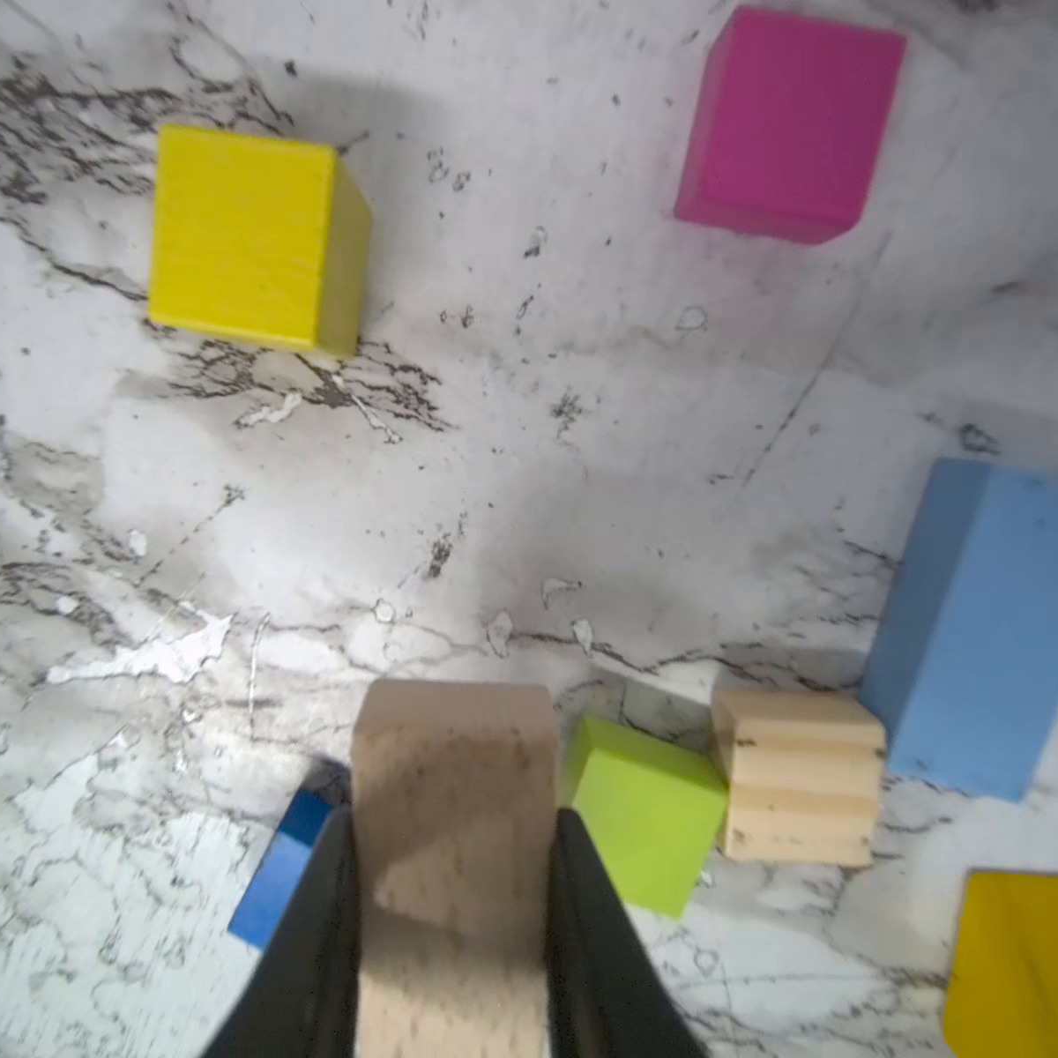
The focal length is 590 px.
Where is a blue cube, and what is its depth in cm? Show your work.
Pixel: (1014, 545)
Opposite edges: (929, 780), (1041, 473)
Size in pixels = √((1041 − 929)² + (780 − 473)²) = 327 px
True size ≈ 6.0 cm
Depth = focal length × true size / size in pixels = 590 × 6.0 / 327 = 10.8 cm
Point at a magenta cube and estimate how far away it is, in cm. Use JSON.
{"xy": [796, 85], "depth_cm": 10.2}
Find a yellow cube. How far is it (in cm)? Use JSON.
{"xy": [262, 214], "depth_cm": 9.7}
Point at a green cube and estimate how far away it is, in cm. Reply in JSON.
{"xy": [650, 795], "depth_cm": 12.2}
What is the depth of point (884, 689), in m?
0.12
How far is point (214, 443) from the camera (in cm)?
13.3
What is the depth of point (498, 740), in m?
0.08
